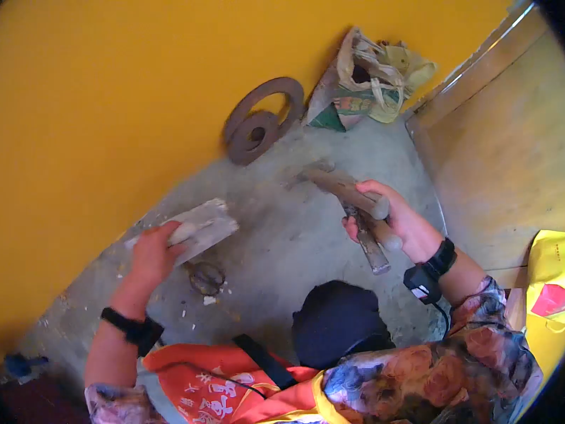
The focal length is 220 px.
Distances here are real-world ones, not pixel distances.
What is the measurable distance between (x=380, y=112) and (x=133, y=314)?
0.96 m

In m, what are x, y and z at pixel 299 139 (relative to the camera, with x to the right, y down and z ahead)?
(0.061, -0.243, 0.707)

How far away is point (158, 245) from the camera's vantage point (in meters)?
0.30

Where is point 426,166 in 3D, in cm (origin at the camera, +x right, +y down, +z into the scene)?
(64.3, -19.3, 79.0)

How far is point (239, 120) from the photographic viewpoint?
47.5 cm

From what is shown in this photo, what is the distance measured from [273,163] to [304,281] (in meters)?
0.38

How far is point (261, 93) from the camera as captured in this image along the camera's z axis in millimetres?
461

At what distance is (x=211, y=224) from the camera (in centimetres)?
42.5

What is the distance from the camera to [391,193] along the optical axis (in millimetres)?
294

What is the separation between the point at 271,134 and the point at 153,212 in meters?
0.43

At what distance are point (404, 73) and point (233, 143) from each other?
0.62 metres

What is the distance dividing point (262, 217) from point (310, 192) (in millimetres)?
173

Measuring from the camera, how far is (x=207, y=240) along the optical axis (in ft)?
1.37

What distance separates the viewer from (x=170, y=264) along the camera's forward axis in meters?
0.32

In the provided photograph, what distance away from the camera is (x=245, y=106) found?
1.499 feet

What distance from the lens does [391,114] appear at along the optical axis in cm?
73.8

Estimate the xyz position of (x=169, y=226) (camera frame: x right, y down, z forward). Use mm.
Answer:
(-195, 27, 340)
